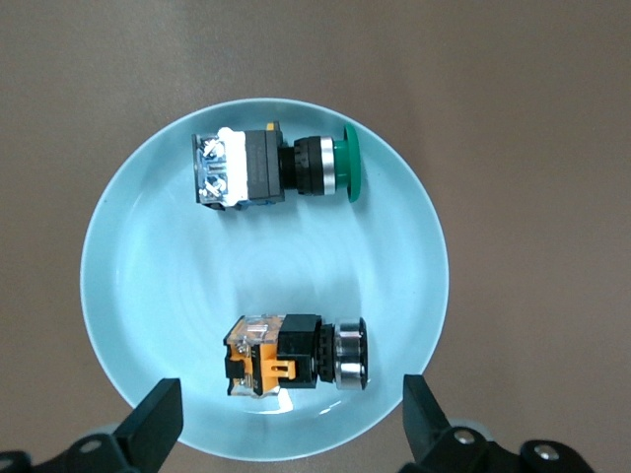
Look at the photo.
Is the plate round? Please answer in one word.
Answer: Yes
how far sideways is the green-capped switch located at <275, 166> from the tool tip
Answer: Best guess: 1.0 centimeters to the left.
tcp to the green-capped switch located at <275, 166> along the approach axis, how far
Answer: 2.2 centimeters more.
How far does the TCP still need to travel forward to reach the level of the orange switch located at <295, 356>?
Answer: 1.1 centimeters.
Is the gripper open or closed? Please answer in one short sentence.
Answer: The gripper is open.
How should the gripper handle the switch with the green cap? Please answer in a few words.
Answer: Grip its body gently, avoiding the cap.
